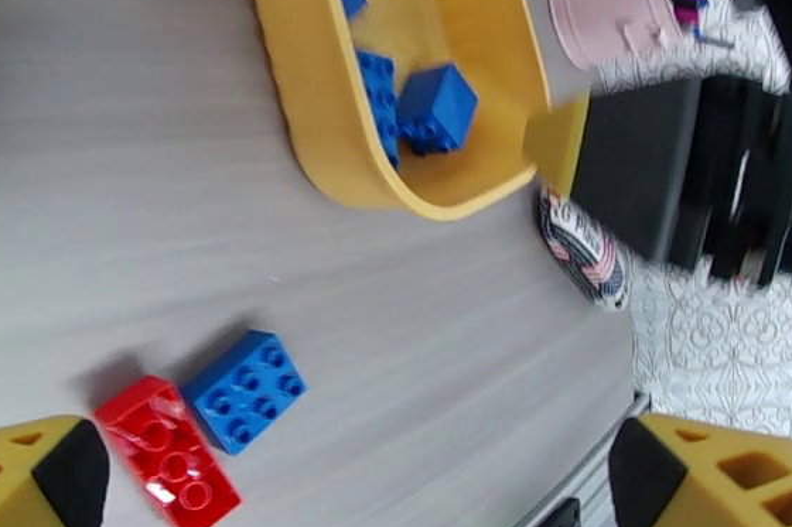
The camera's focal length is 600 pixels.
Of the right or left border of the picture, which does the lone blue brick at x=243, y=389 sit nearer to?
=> left
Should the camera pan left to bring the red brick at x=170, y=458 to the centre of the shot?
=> yes
